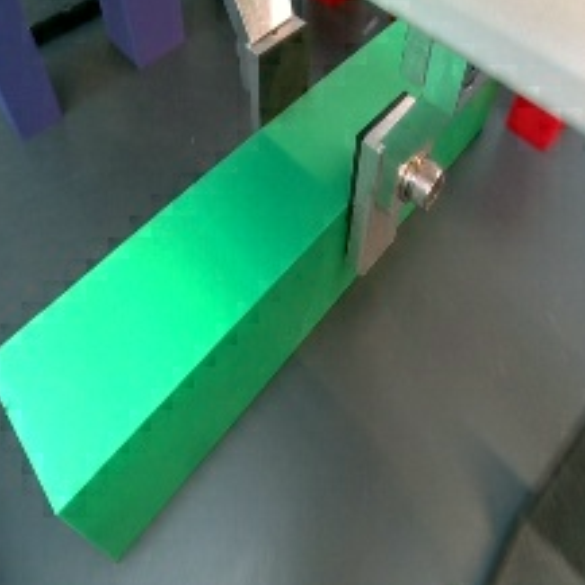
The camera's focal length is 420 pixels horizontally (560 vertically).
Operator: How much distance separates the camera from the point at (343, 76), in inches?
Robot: 6.7
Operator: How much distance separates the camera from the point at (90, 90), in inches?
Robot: 8.3
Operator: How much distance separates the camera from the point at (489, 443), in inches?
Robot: 5.1
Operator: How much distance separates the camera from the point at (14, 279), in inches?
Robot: 6.1
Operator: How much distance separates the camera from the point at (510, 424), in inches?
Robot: 5.2
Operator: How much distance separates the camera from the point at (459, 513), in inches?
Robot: 4.7
